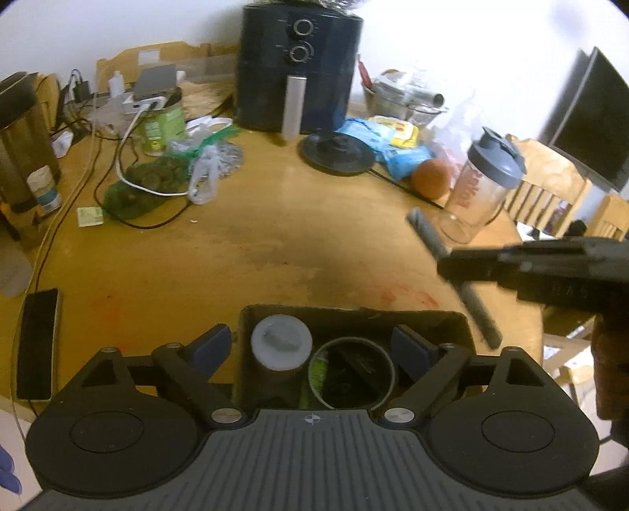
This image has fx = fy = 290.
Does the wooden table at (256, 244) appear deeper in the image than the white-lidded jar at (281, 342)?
yes
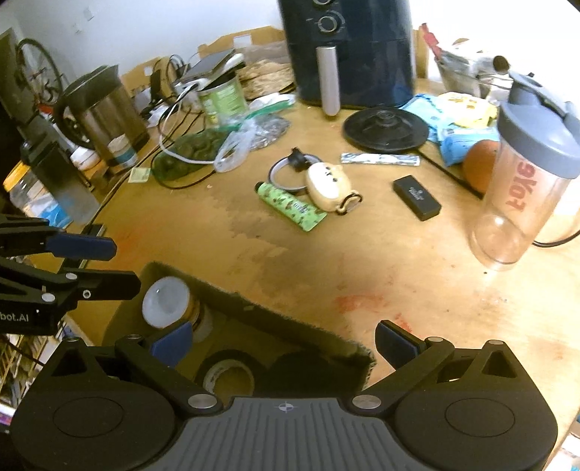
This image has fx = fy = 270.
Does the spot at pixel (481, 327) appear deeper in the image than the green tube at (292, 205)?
no
